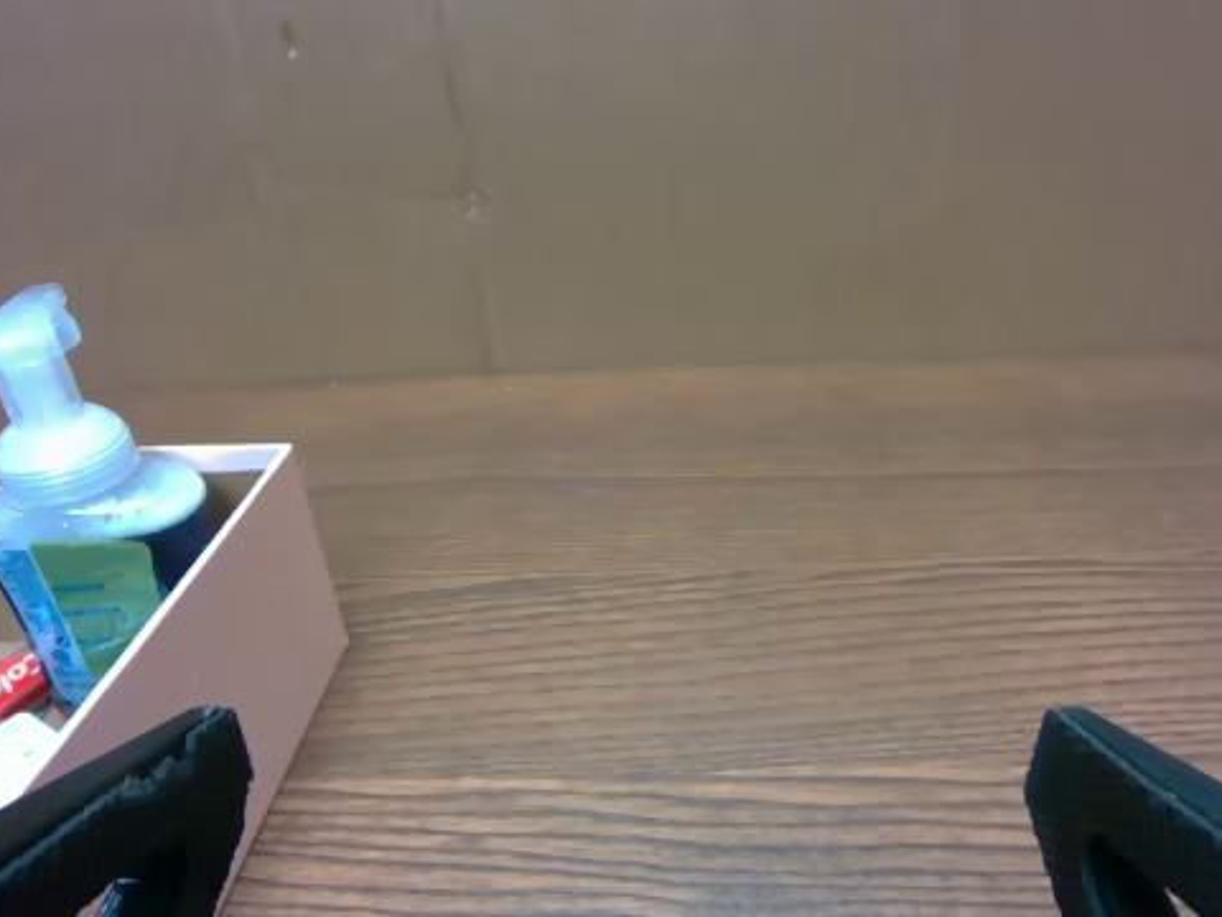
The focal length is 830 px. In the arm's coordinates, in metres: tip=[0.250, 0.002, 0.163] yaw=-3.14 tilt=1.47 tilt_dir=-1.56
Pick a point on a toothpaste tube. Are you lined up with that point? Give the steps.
Toothpaste tube: pixel (8, 689)
Spot straight below the gripper: below the picture
Offset right in the picture ≈ -0.255 m
Offset up in the picture ≈ 0.168 m
Picture right, in the arm's axes = (cos(yaw), sin(yaw)) = (cos(-3.14), sin(-3.14)) = (-1.000, -0.002)
Picture up, in the arm's axes = (-sin(yaw), cos(yaw)) = (0.002, -1.000)
Move = offset right * picture right + offset up * picture up = -0.255 * (-1.000, -0.002) + 0.168 * (0.002, -1.000) = (0.255, -0.167) m
New position = tip + move = (0.250, 0.002) + (0.255, -0.167) = (0.505, -0.165) m
Length of the move = sqrt(0.255^2 + (-0.167)^2) = 0.305 m
Lined up (within 0.02 m)? 0.305 >= 0.02, so no
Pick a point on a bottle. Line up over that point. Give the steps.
Bottle: pixel (87, 531)
Spot straight below the gripper: below the picture
Offset right in the picture ≈ -0.194 m
Offset up in the picture ≈ 0.169 m
Picture right, in the arm's axes = (cos(yaw), sin(yaw)) = (cos(-3.14), sin(-3.14)) = (-1.000, -0.002)
Picture up, in the arm's axes = (-sin(yaw), cos(yaw)) = (0.002, -1.000)
Move = offset right * picture right + offset up * picture up = -0.194 * (-1.000, -0.002) + 0.169 * (0.002, -1.000) = (0.194, -0.169) m
New position = tip + move = (0.250, 0.002) + (0.194, -0.169) = (0.444, -0.167) m
Length of the move = sqrt(0.194^2 + (-0.169)^2) = 0.257 m
Lined up already (within 0.02 m)? 0.257 >= 0.02, so no
